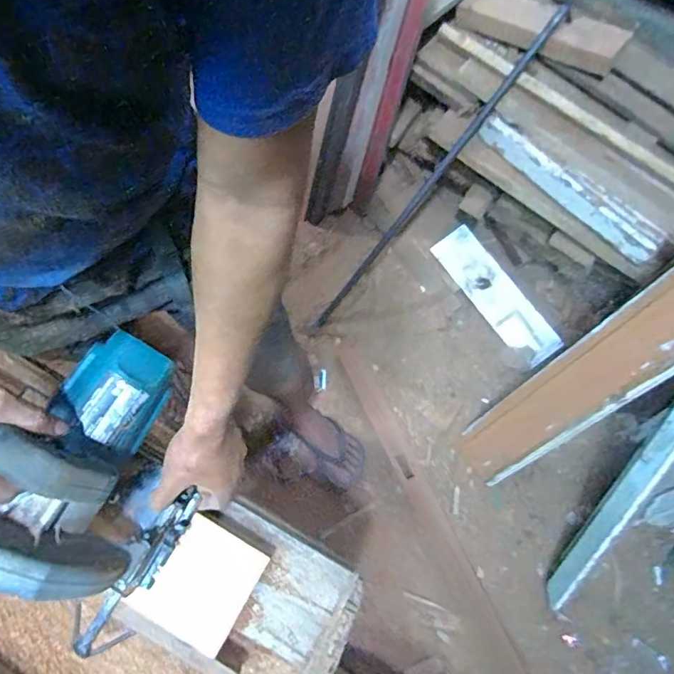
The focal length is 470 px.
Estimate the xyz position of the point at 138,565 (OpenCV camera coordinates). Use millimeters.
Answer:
(-207, 236, 499)

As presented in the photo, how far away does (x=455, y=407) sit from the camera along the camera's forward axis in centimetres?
125.3

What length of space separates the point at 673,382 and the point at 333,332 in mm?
837

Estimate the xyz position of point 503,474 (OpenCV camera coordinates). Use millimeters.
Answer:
(395, 324, 1156)

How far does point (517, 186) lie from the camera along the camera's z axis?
3.558 feet

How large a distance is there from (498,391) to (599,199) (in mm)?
526

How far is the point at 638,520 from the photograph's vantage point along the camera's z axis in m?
1.132

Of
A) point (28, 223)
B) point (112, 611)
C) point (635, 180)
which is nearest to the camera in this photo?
point (28, 223)

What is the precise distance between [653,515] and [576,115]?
2.975ft

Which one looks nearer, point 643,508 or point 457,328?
point 643,508

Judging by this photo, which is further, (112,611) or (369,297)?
(369,297)

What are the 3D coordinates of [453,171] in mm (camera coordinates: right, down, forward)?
(328, -470, 1317)

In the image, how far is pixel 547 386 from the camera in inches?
42.91

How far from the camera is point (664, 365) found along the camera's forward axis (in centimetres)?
85.4

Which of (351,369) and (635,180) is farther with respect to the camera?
(351,369)

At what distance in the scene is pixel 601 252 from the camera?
1061 mm

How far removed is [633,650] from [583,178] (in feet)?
3.349

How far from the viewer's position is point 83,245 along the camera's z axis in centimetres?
37.9

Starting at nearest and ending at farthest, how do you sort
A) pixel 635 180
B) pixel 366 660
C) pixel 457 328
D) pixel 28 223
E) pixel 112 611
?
1. pixel 28 223
2. pixel 112 611
3. pixel 635 180
4. pixel 366 660
5. pixel 457 328

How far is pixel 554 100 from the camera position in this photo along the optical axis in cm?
103.6

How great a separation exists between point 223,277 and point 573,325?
1217 millimetres

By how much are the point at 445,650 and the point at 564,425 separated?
561mm

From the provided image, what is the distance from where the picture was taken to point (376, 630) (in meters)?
1.114
